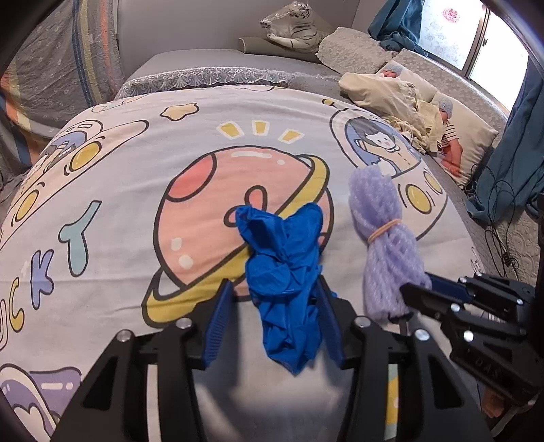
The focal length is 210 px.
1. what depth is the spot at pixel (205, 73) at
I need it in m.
about 0.804m
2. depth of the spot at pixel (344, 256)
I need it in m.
about 0.157m
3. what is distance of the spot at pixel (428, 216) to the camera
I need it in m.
about 0.207m
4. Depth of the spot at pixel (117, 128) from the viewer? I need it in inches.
about 7.9in
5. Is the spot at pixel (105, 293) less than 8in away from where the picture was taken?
yes
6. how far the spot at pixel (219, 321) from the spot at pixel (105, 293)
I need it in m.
about 0.092m
